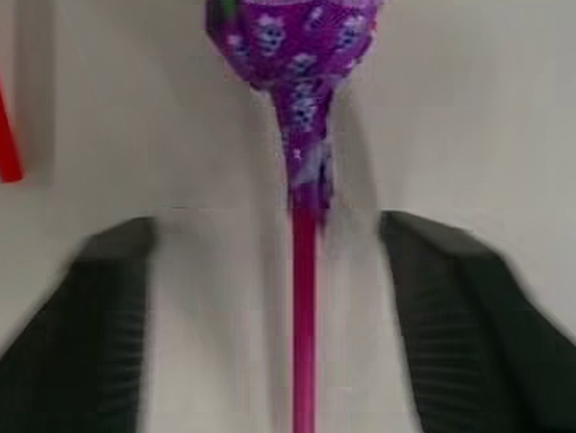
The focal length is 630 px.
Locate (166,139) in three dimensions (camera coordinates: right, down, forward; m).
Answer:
(-0.021, -0.013, 0.105)

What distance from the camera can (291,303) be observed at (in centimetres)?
11.3

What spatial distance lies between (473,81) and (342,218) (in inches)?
1.27

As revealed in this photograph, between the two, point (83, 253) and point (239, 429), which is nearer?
point (83, 253)

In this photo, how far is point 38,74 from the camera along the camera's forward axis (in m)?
0.10

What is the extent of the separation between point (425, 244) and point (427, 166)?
2.8cm

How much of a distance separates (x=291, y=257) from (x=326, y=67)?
1.25 inches

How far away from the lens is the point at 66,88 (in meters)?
0.10

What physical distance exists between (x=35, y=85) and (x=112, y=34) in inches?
0.60

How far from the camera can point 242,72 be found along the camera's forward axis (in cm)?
8.9

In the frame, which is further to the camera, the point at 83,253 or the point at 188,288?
the point at 188,288

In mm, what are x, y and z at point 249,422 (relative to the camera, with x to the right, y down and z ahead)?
(-7, 37, 113)

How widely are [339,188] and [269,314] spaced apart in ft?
0.08

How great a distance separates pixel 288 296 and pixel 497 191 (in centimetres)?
4.1

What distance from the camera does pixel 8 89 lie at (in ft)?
0.33

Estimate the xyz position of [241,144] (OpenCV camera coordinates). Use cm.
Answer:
(-0.8, -1.3, 10.7)

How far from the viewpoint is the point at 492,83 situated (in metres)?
0.11

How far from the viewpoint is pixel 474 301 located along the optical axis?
74mm

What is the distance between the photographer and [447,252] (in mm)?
80

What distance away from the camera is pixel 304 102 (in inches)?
3.55
